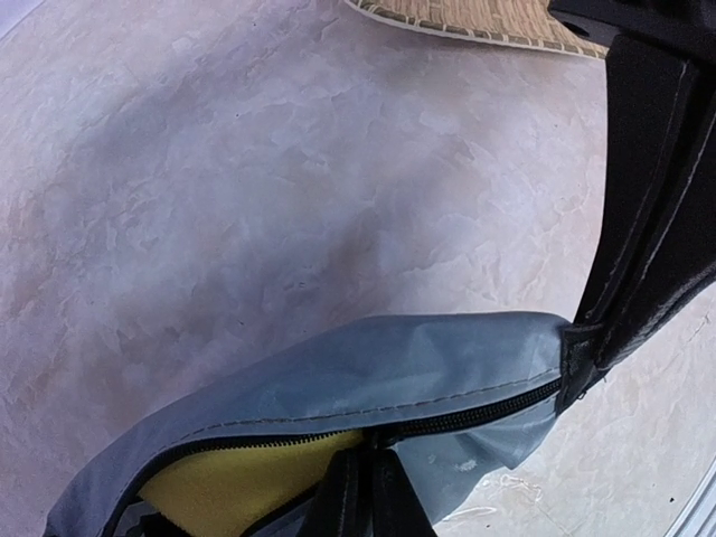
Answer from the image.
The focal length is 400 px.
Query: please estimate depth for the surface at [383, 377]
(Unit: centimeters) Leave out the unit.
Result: 8.9
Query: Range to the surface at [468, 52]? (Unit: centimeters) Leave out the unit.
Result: 24.0
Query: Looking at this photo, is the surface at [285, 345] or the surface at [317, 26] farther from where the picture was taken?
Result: surface at [317, 26]
